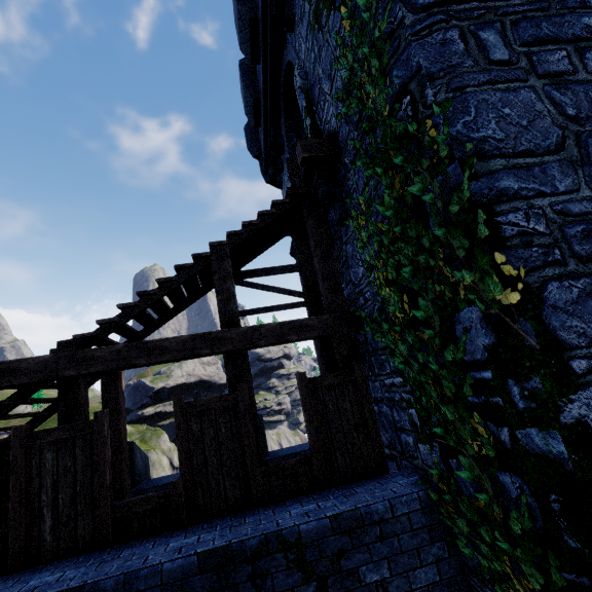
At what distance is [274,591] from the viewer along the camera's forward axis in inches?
139

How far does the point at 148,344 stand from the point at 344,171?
4352 millimetres

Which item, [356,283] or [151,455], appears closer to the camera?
[356,283]

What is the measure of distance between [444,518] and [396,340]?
2.06 metres

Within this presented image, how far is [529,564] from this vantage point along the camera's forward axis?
104 inches

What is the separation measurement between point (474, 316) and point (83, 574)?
4.90m

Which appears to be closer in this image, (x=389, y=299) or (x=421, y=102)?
(x=421, y=102)

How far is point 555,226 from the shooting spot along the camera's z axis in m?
2.80

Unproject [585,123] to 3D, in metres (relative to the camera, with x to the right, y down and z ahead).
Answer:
(2.67, -1.59, 3.13)

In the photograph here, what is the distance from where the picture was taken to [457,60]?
3229mm

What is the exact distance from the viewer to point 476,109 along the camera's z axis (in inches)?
121

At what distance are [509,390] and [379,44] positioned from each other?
3.83 meters

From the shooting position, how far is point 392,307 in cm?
416

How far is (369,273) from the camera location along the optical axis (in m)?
4.71

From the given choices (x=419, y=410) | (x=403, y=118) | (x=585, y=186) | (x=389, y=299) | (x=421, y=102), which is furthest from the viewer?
(x=389, y=299)

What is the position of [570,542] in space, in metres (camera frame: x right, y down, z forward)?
(1.98, 1.78, 2.42)

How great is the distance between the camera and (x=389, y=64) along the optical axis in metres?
3.71

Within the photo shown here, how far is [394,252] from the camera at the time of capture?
4025 millimetres

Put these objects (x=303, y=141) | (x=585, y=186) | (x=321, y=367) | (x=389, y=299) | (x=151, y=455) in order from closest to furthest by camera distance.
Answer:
(x=585, y=186) < (x=389, y=299) < (x=303, y=141) < (x=321, y=367) < (x=151, y=455)

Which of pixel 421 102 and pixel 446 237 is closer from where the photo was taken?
pixel 446 237

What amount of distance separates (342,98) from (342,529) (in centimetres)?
584

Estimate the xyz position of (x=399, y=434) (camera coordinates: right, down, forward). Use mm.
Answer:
(1624, 2189, 5228)

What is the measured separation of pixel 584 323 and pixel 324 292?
4095mm
